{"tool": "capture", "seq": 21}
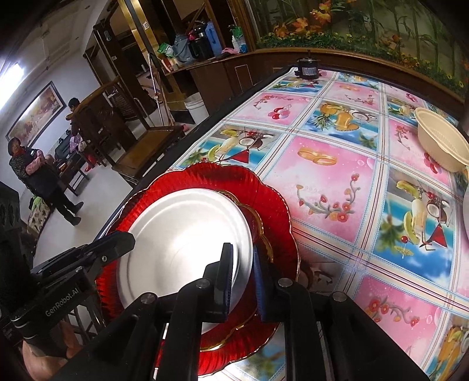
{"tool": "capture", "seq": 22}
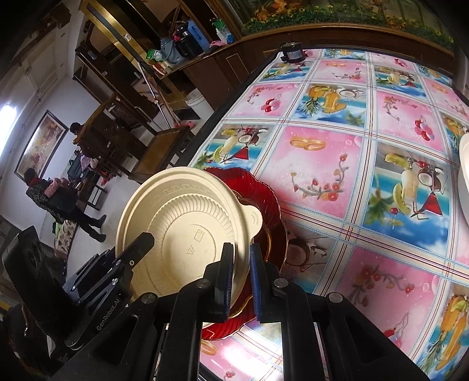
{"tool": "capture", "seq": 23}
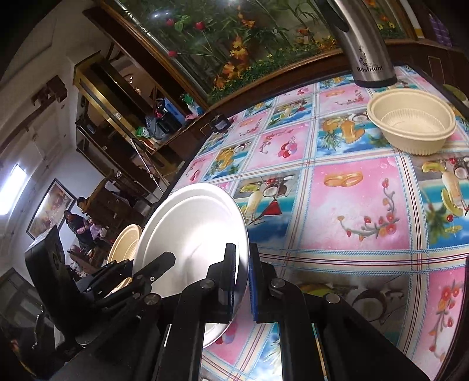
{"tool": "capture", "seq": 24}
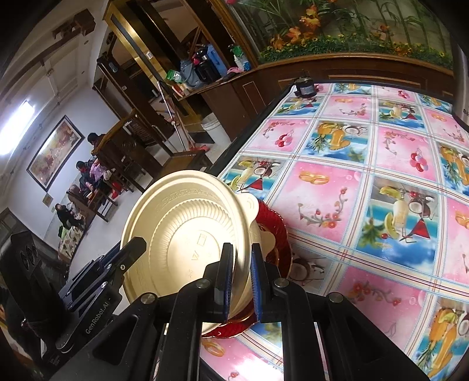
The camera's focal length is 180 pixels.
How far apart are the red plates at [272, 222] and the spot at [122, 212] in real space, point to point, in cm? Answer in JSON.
{"estimate_cm": 295.3}

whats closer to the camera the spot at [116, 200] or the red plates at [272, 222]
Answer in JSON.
{"estimate": "red plates at [272, 222]"}

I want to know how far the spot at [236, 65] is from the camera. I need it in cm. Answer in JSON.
{"estimate_cm": 122.4}

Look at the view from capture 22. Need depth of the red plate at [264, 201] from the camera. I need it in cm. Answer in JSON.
{"estimate_cm": 17.6}

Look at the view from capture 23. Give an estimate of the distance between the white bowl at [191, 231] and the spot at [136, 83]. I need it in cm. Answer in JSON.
{"estimate_cm": 253.3}

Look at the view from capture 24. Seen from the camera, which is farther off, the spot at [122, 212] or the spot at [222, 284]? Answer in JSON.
{"estimate": "spot at [122, 212]"}

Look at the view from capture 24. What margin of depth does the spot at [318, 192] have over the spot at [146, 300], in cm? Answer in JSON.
{"estimate_cm": 19.6}

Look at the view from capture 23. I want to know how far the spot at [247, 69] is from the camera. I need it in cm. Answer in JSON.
{"estimate_cm": 108.0}

